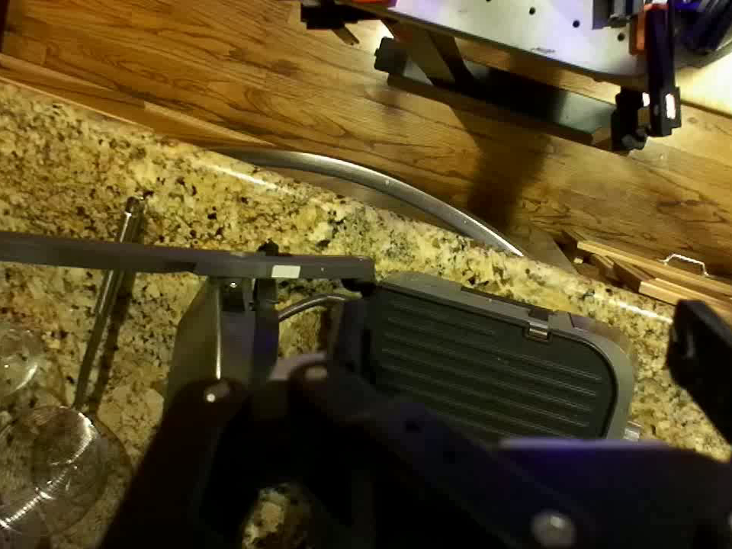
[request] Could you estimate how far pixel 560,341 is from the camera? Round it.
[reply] 18 in
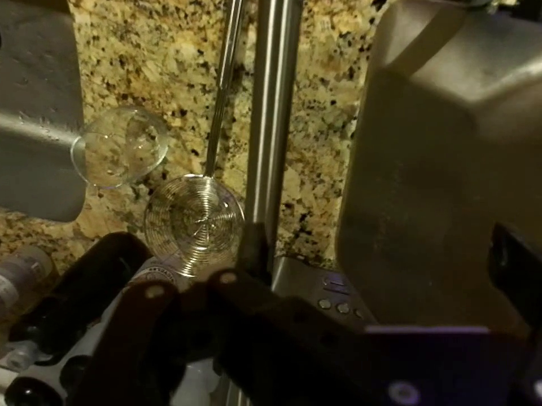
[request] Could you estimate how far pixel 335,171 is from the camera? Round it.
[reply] 21 in
